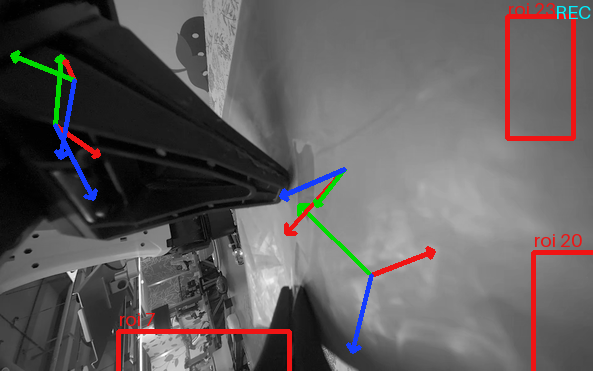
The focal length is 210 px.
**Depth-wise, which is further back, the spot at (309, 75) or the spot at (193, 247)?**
The spot at (193, 247).

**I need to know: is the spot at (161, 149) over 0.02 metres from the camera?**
Yes.

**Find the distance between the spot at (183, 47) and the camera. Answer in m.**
0.523 metres.

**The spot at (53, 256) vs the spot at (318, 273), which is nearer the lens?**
The spot at (318, 273).

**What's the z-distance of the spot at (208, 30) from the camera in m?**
0.450 metres.

